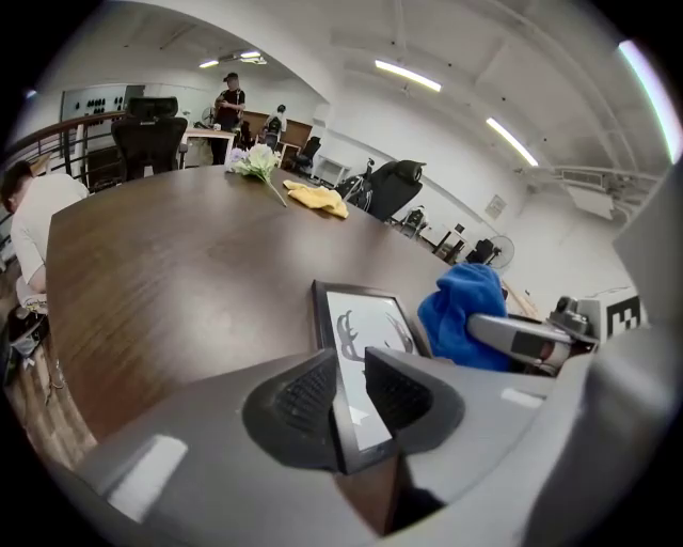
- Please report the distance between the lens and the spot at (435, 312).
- 15.0 cm.
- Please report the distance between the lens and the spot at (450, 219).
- 358.3 cm.
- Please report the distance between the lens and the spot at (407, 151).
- 317.9 cm.
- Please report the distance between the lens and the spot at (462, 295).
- 13.0 cm.
